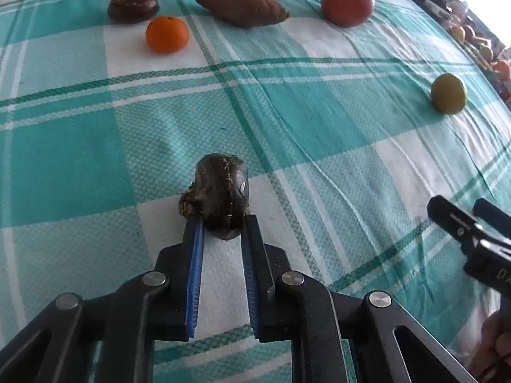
<question>Which side of the image is free of the tangerine located at (x=167, y=34), left or right?</question>
<answer>right</answer>
<question>Suppose a person claims the tangerine located at (x=167, y=34) is farther from the lens than the dark wrinkled fruit located at (x=222, y=196). Is that person wrong or right?</question>
<answer>right</answer>
